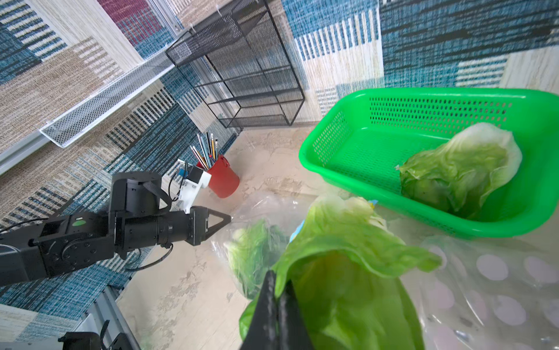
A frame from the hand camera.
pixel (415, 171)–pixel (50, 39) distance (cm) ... 87.2
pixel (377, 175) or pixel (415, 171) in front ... pixel (415, 171)
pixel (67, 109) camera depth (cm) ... 52.7
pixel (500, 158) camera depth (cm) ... 26.6
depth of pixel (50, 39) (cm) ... 49.1
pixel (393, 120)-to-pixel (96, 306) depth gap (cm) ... 10.0
